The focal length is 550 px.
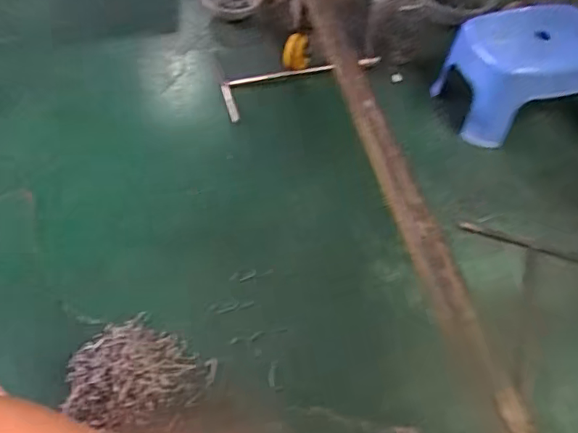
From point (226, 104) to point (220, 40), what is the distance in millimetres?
195

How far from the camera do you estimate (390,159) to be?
63.8cm

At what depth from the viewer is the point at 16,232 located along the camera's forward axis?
0.776 metres

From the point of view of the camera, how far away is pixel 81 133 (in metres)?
0.902

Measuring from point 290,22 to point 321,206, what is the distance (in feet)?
1.346

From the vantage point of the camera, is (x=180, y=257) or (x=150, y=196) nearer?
(x=180, y=257)

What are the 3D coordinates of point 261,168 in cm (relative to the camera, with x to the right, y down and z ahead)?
(-4.3, -7.4, 84.8)

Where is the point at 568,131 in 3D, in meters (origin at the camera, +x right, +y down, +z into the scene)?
(0.470, -0.143, 0.926)

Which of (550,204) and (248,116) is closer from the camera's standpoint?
(550,204)

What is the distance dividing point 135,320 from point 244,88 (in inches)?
18.27

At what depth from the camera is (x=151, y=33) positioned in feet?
3.443

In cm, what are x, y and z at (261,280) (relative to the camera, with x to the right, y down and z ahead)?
(-3.6, 8.1, 72.1)

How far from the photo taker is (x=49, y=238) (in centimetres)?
77.5

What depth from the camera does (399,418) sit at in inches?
24.76

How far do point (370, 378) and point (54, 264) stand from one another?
43.7 cm

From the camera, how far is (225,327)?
68.1 centimetres

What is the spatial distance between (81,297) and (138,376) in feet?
0.523

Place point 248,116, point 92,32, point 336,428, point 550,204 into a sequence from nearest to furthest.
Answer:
point 336,428 < point 550,204 < point 248,116 < point 92,32

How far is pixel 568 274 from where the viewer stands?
756 mm

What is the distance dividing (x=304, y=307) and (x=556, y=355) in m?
0.307

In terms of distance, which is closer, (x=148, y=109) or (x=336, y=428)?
(x=336, y=428)

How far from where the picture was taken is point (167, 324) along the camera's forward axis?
674mm

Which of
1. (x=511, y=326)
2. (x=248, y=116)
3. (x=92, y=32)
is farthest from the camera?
(x=92, y=32)
